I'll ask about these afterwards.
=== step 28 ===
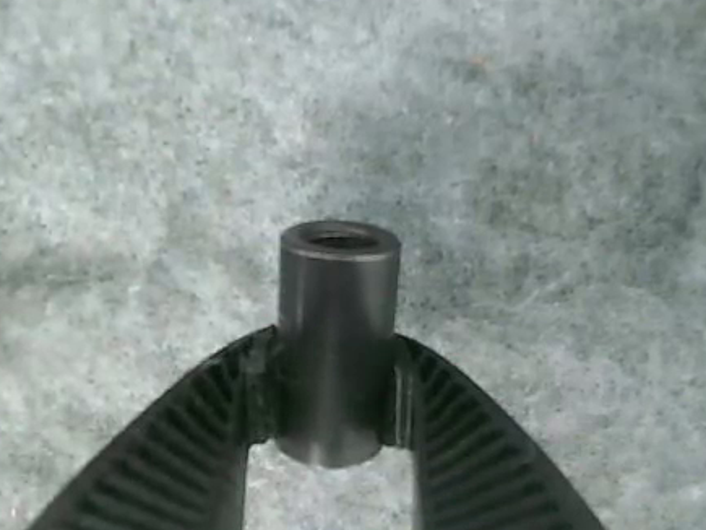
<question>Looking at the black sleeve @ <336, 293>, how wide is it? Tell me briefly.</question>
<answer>The width of the black sleeve @ <336, 293> is 1.8cm.</answer>
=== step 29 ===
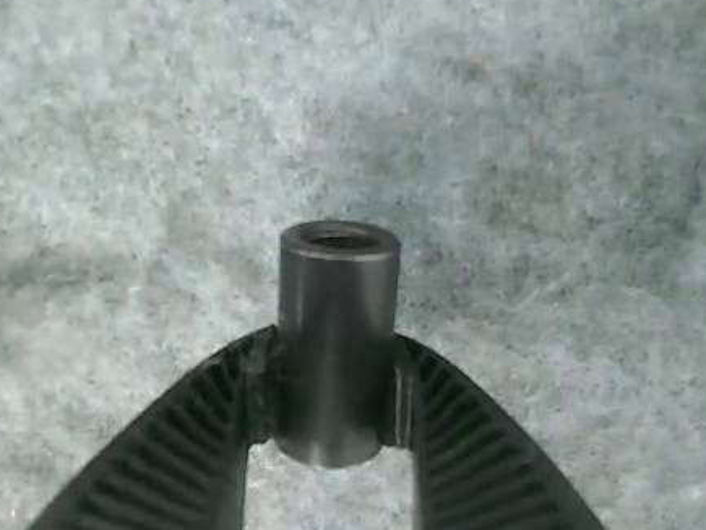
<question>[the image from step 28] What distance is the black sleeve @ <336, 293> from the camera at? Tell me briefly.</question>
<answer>The black sleeve @ <336, 293> sits 11.0cm from the camera.</answer>
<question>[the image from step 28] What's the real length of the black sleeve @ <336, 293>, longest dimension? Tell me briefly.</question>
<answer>The longest visible dimension of the black sleeve @ <336, 293> is 3.9cm.</answer>
